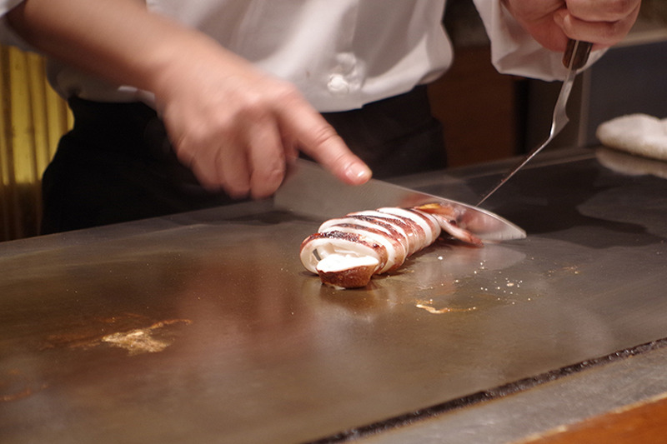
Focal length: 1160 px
distance from camera to the knife at pixel (373, 194) ... 90.0 cm.
depth gap the metal spatula at pixel (560, 115) vs pixel (576, 297) ... 14.2 cm.
the metal spatula at pixel (560, 115) ↔ pixel (163, 368) distance ... 40.1 cm.
pixel (150, 295) depth from viewpoint ... 79.1 cm.
depth reading for the grilled squid at pixel (375, 241) ... 80.3 cm.
sensor-to-pixel (163, 368) distance ... 69.3 cm.
lens-to-pixel (629, 344) distance ... 71.1 cm.
straight-line distance pixel (150, 295) to the grilled squid at pixel (375, 241) ... 15.9 cm.
